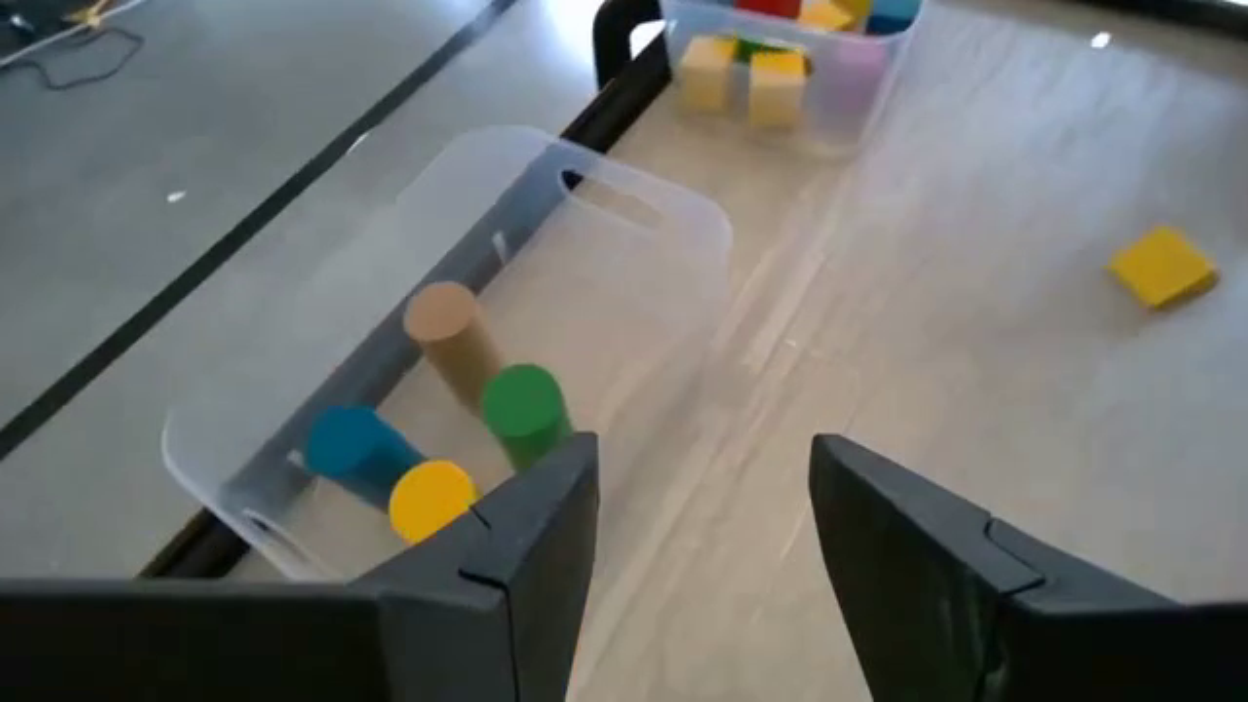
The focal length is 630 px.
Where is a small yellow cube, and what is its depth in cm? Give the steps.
Location: (1163, 270)
Edge pixels: (1137, 242), (1190, 295)
Span in pixels = sqrt((1190 - 1137)^2 + (295 - 242)^2) = 75 px
Real span: about 3.4 cm
Distance = focal length * real span / span in pixels = 630 * 3.4 / 75 = 28.6 cm
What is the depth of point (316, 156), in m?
1.695
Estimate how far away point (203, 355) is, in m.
1.391
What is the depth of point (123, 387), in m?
1.367
